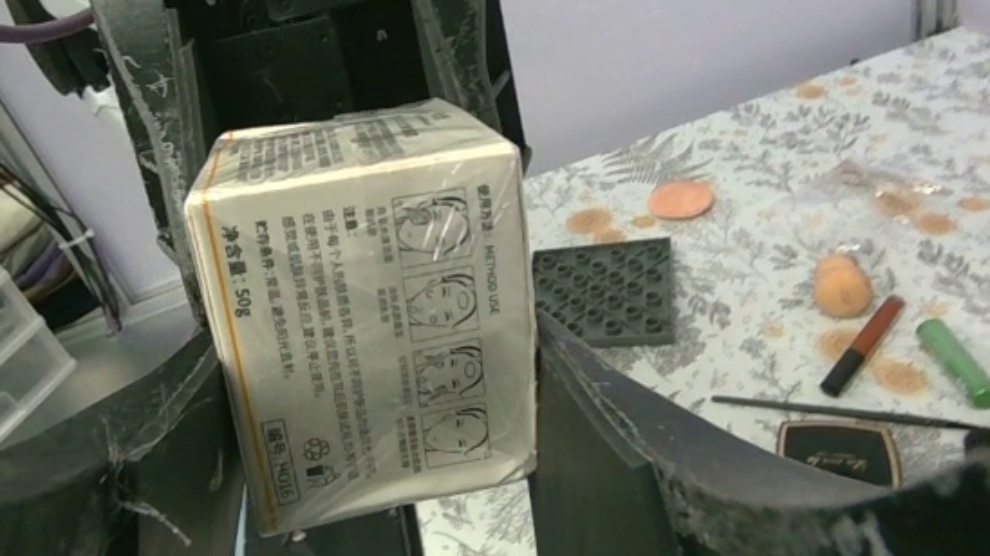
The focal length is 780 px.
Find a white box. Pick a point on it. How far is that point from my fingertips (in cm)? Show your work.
Where the fingertips would meet: pixel (388, 321), depth ≈ 14.9 cm
White box: pixel (354, 212), depth ≈ 10.8 cm
Ahead = object depth - fingertip depth = 10.8 - 14.9 = -4.1 cm
Right of the fingertips ≈ -0.4 cm
Down from the fingertips ≈ -2.0 cm
Total distance = √(ahead² + right² + down²) = √((-4.1)² + (-0.4)² + (-2.0)²) = 4.6 cm
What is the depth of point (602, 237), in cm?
76.0
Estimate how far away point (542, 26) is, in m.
0.86
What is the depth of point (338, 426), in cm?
11.7
